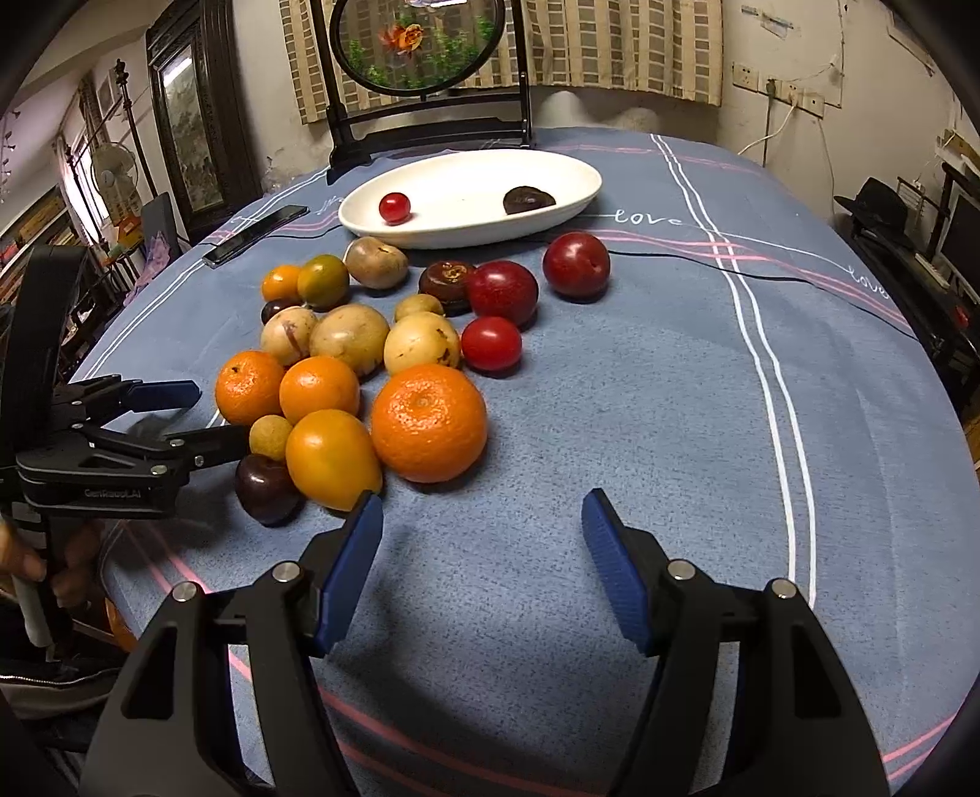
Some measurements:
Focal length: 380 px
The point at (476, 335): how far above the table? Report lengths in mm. 18
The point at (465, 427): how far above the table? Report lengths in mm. 27
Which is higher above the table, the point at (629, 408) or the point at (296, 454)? point at (296, 454)
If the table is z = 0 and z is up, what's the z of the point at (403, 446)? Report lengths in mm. 26
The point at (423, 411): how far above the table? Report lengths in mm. 32
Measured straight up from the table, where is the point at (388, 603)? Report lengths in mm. 0
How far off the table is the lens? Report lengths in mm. 131
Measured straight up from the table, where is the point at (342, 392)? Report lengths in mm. 21
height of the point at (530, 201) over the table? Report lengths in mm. 25
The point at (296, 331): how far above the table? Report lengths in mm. 19
